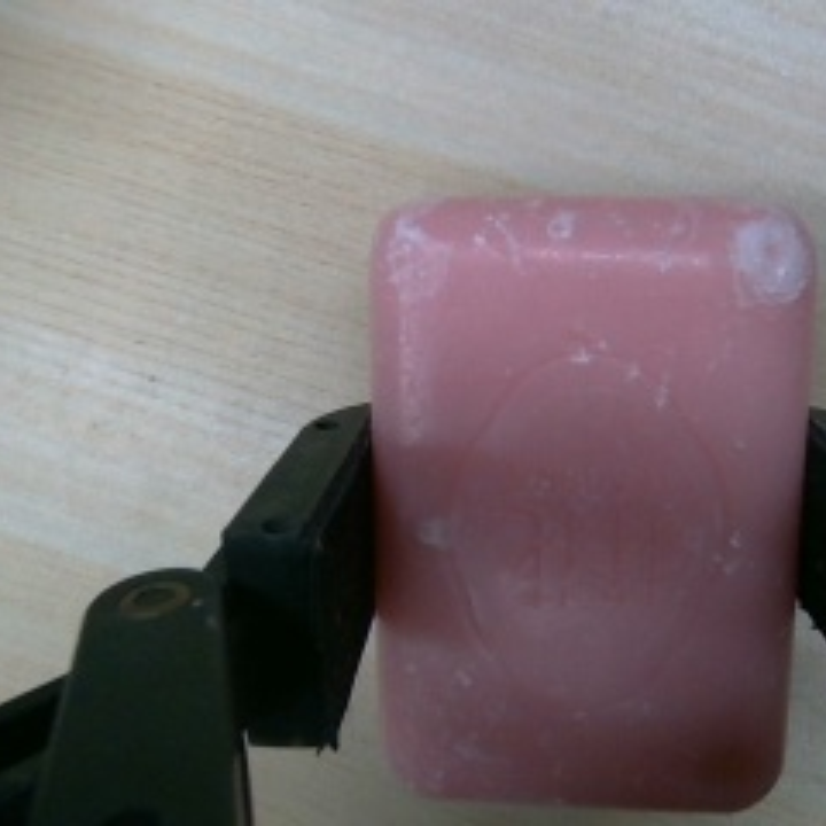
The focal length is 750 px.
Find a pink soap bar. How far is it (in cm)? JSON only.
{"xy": [593, 321], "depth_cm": 7.6}
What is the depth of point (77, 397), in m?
0.124
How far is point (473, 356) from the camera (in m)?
0.078
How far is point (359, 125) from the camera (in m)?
0.114
